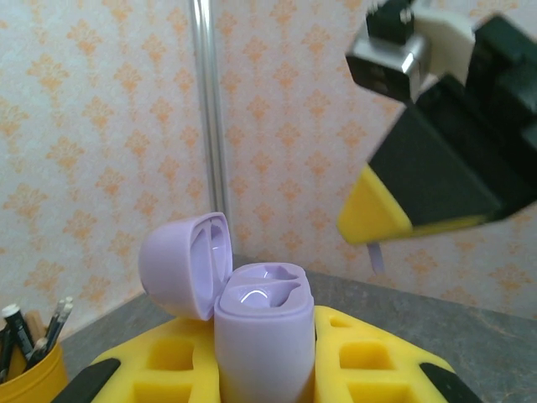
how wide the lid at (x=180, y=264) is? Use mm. 19 millimetres
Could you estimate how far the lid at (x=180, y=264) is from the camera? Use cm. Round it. 6 centimetres
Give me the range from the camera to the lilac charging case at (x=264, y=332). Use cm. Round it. 6 centimetres
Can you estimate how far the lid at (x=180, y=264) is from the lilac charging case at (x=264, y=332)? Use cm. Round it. 2 centimetres
